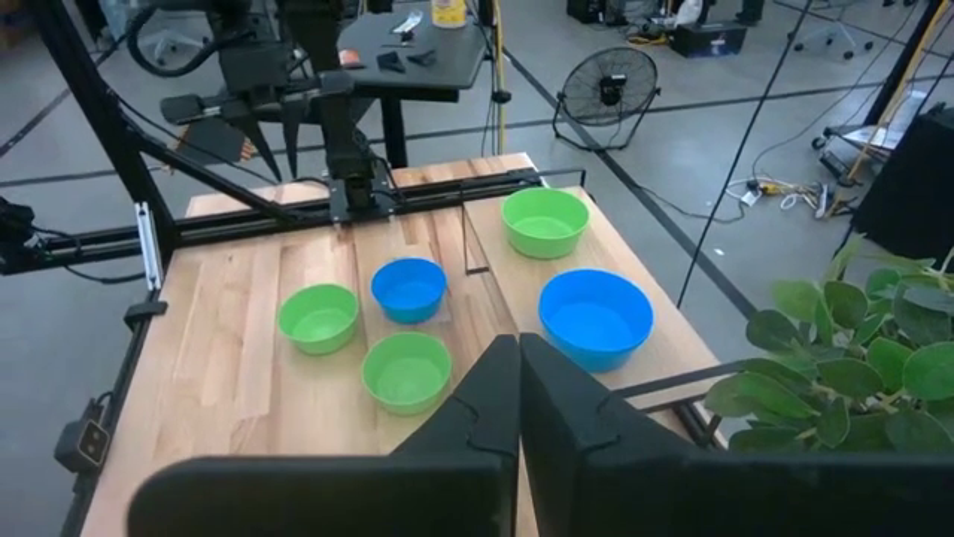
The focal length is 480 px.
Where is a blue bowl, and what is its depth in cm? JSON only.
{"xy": [409, 282], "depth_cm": 82.3}
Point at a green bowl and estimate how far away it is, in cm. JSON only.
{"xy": [544, 214], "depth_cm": 70.0}
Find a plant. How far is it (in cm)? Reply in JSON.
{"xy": [845, 390], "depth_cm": 22.7}
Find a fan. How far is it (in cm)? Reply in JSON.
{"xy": [611, 90], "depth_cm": 282.5}
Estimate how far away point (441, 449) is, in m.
0.058
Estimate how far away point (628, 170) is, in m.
2.753
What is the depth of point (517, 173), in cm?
106.3
